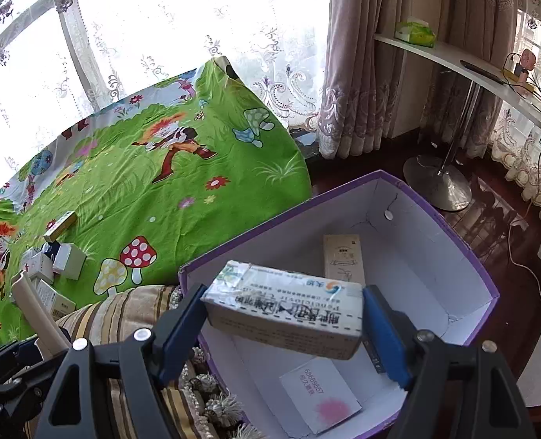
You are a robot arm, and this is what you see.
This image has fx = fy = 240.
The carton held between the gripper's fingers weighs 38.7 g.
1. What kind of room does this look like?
A bedroom in a home
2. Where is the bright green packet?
It is on the light-coloured counter at the upper right.
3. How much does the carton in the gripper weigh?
38.7 g
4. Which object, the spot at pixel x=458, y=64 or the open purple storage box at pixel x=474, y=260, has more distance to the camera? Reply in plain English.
It's the spot at pixel x=458, y=64.
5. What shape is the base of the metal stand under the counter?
Round, like a disc
